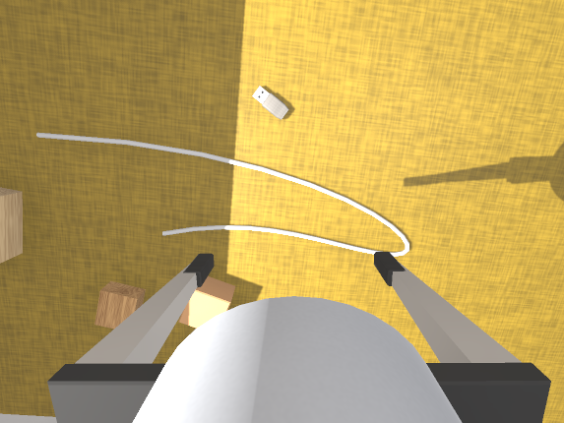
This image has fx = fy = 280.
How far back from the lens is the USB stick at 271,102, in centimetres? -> I'd say 26.7 cm.
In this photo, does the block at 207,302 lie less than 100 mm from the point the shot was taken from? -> no
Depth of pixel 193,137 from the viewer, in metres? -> The camera is 0.283 m from pixel 193,137.
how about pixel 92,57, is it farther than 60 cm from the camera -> no
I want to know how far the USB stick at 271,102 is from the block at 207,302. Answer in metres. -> That's roughly 0.208 m.
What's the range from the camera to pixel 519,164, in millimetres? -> 293 mm or so.
